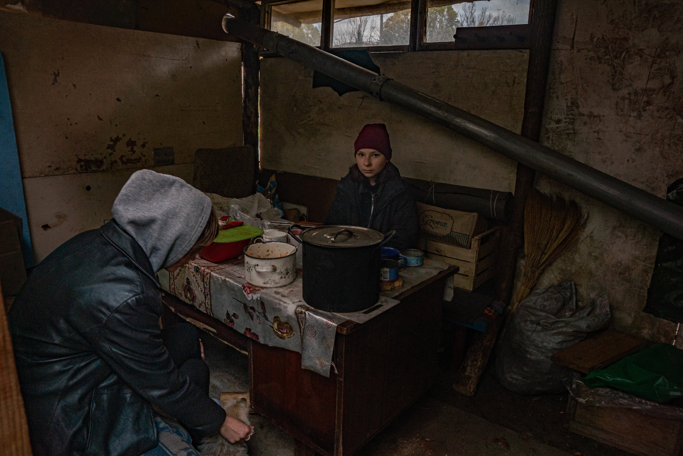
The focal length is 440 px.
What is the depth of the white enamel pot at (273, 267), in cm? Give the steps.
Endpoints: (244, 264), (295, 264)
Physical size ≈ 26.0 cm
Size in the image = 295 - 244 = 51 px
Distance from the camera = focal length · physical size / size in the image = 440 · 26.0 / 51 = 224.3 cm
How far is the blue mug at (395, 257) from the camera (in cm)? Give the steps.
Endpoints: (381, 248), (407, 266)
Physical size ≈ 18.4 cm
Size in the image = √((407 - 381)² + (266 - 248)²) = 32 px
Distance from the camera = focal length · physical size / size in the image = 440 · 18.4 / 32 = 253.0 cm
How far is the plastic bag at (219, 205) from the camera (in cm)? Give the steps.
Endpoints: (204, 193), (229, 214)
Physical size ≈ 31.0 cm
Size in the image = √((229 - 204)² + (214 - 193)²) = 33 px
Distance from the camera = focal length · physical size / size in the image = 440 · 31.0 / 33 = 413.3 cm
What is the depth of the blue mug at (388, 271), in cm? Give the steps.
Endpoints: (389, 259), (389, 281)
Physical size ≈ 11.5 cm
Size in the image = 281 - 259 = 22 px
Distance from the camera = focal length · physical size / size in the image = 440 · 11.5 / 22 = 230.0 cm
